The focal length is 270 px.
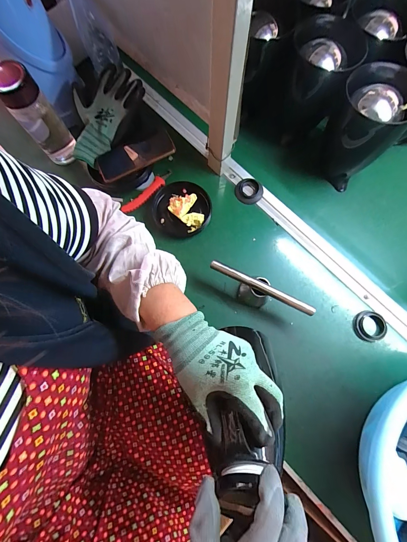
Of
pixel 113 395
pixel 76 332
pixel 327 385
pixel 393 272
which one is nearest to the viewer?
pixel 76 332

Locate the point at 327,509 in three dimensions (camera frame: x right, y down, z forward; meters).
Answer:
(0.204, 0.393, 0.440)

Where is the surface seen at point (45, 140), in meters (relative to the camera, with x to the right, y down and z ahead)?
(-0.316, -0.261, 0.534)

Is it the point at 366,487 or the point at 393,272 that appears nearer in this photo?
the point at 366,487

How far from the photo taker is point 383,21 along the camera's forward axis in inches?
19.34

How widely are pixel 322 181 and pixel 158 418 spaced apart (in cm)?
56.2

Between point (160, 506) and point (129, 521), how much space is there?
0.174 feet

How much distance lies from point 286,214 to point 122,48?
0.48 metres

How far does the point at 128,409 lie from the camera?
0.40 metres

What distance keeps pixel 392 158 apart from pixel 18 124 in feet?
2.52

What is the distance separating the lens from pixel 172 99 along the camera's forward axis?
1.839 ft

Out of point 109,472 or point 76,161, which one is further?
point 76,161

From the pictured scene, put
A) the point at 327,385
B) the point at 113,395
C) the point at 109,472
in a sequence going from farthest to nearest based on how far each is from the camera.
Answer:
the point at 327,385 → the point at 109,472 → the point at 113,395

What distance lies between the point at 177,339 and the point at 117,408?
7.42 inches

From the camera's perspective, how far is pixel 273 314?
0.52m

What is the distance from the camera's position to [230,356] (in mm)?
285

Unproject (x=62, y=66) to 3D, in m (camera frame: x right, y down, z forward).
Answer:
(-0.254, -0.370, 0.482)

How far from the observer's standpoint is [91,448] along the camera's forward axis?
38.6 cm

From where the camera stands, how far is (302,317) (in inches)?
20.41

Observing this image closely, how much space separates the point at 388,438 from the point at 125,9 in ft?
2.81

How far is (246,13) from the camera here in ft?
1.02

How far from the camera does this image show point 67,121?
52.7 centimetres

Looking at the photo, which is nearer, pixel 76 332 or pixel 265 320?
pixel 76 332
